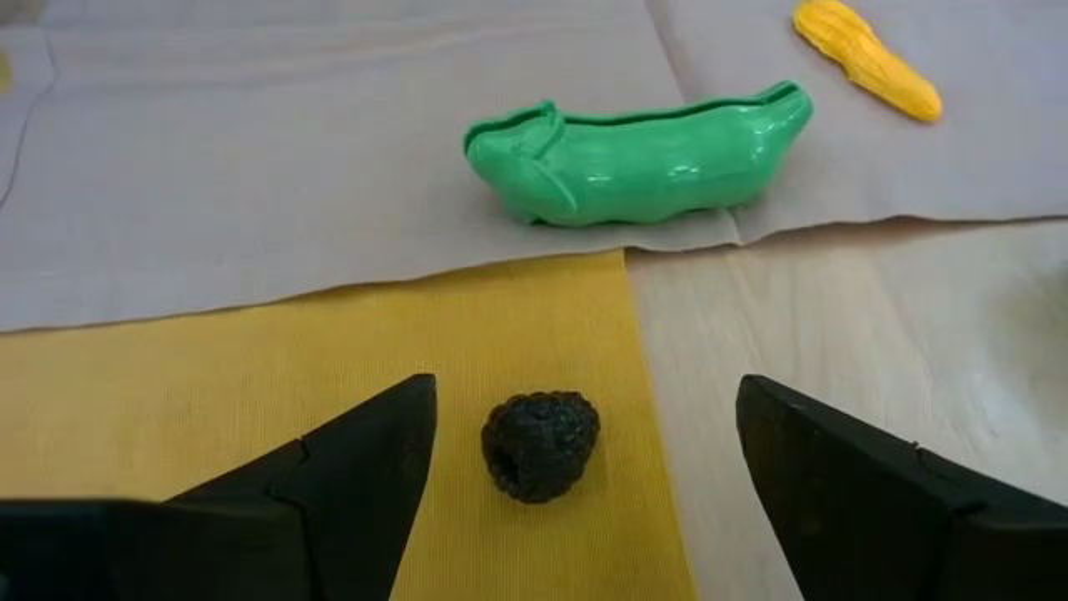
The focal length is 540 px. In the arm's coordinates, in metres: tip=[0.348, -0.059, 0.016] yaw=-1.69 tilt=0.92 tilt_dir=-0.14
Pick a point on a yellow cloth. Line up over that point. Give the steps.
Yellow cloth: at (199, 416)
Where the gripper would land: (585, 418)
Error right in the picture ≈ -0.091 m
Error up in the picture ≈ 0.004 m
Picture right, in the arm's axes = (cos(yaw), sin(yaw)) = (cos(-1.69), sin(-1.69)) = (-0.119, -0.993)
Picture up, in the arm's axes = (-sin(yaw), cos(yaw)) = (0.993, -0.119)
Move = error right * picture right + error up * picture up = -0.091 * (-0.119, -0.993) + 0.004 * (0.993, -0.119) = (0.015, 0.090) m
Target = tip + move = (0.348, -0.059) + (0.015, 0.090) = (0.363, 0.031) m
Distance to move = sqrt(0.015^2 + 0.090^2) = 0.091 m
Lined up to begin with (within 0.02 m)? 0.091 >= 0.02, so no
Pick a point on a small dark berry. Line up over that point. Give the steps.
Small dark berry: at (541, 443)
Where the gripper would land: (585, 418)
Error right in the picture ≈ -0.009 m
Error up in the picture ≈ -0.006 m
Picture right, in the arm's axes = (cos(yaw), sin(yaw)) = (cos(-1.69), sin(-1.69)) = (-0.119, -0.993)
Picture up, in the arm's axes = (-sin(yaw), cos(yaw)) = (0.993, -0.119)
Move = error right * picture right + error up * picture up = -0.009 * (-0.119, -0.993) + (-0.006) * (0.993, -0.119) = (-0.005, 0.010) m
Target = tip + move = (0.348, -0.059) + (-0.005, 0.010) = (0.343, -0.049) m
Distance to move = sqrt((-0.005)^2 + 0.010^2) = 0.011 m
Lined up to begin with (within 0.02 m)? 0.011 < 0.02, so yes
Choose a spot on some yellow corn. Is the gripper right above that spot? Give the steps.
Yellow corn: at (865, 60)
Where the gripper would land: (585, 418)
Error right in the picture ≈ 0.106 m
Error up in the picture ≈ 0.132 m
Picture right, in the arm's axes = (cos(yaw), sin(yaw)) = (cos(-1.69), sin(-1.69)) = (-0.119, -0.993)
Picture up, in the arm's axes = (-sin(yaw), cos(yaw)) = (0.993, -0.119)
Move = error right * picture right + error up * picture up = 0.106 * (-0.119, -0.993) + 0.132 * (0.993, -0.119) = (0.118, -0.121) m
Target = tip + move = (0.348, -0.059) + (0.118, -0.121) = (0.466, -0.180) m
Distance to move = sqrt(0.118^2 + (-0.121)^2) = 0.169 m
Lined up (within 0.02 m)? 0.169 >= 0.02, so no
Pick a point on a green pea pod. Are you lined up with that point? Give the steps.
Green pea pod: at (634, 154)
Where the gripper would land: (585, 418)
Error right in the picture ≈ 0.014 m
Error up in the picture ≈ 0.066 m
Picture right, in the arm's axes = (cos(yaw), sin(yaw)) = (cos(-1.69), sin(-1.69)) = (-0.119, -0.993)
Picture up, in the arm's axes = (-sin(yaw), cos(yaw)) = (0.993, -0.119)
Move = error right * picture right + error up * picture up = 0.014 * (-0.119, -0.993) + 0.066 * (0.993, -0.119) = (0.064, -0.022) m
Target = tip + move = (0.348, -0.059) + (0.064, -0.022) = (0.412, -0.081) m
Distance to move = sqrt(0.064^2 + (-0.022)^2) = 0.068 m
Lined up (within 0.02 m)? 0.068 >= 0.02, so no
